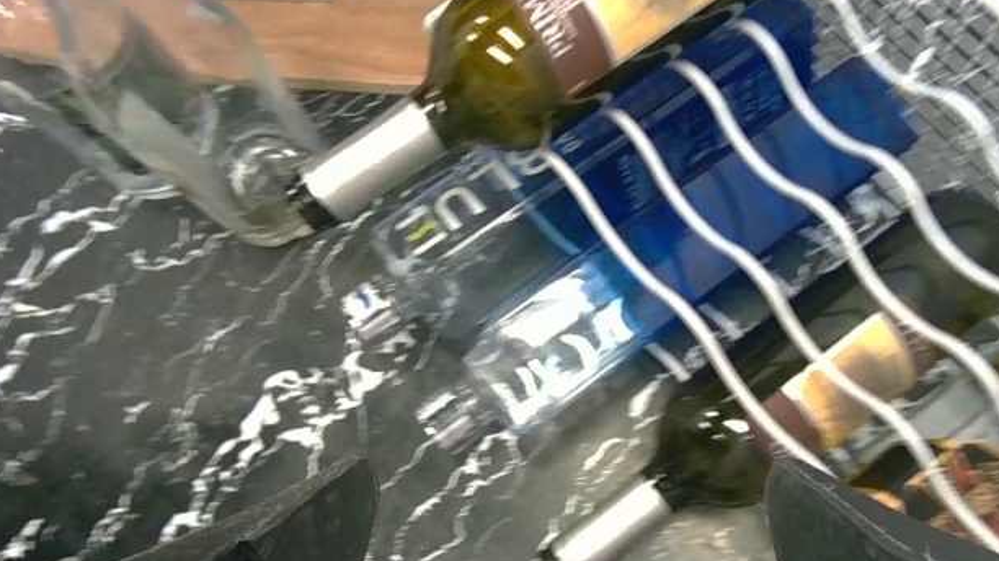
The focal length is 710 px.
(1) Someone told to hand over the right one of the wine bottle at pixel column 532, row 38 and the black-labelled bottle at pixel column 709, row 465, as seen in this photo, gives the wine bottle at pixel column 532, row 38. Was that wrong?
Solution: yes
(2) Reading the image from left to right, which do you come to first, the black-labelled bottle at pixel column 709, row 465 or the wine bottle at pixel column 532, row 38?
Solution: the wine bottle
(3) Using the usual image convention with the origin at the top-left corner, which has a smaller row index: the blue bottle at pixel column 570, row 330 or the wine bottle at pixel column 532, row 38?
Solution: the wine bottle
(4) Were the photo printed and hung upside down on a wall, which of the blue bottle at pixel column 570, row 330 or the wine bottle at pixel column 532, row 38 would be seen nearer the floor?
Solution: the wine bottle
